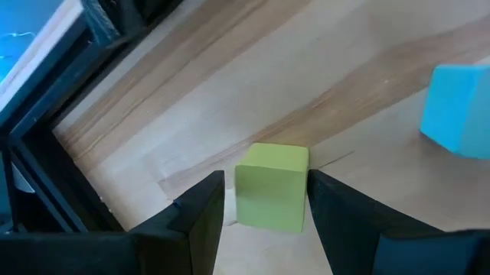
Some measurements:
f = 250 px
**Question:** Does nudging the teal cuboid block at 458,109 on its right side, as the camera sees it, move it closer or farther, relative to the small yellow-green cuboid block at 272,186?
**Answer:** closer

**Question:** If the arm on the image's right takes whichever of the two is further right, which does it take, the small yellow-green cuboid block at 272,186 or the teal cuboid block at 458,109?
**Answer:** the teal cuboid block

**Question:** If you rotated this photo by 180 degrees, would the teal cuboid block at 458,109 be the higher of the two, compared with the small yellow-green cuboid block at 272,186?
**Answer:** no

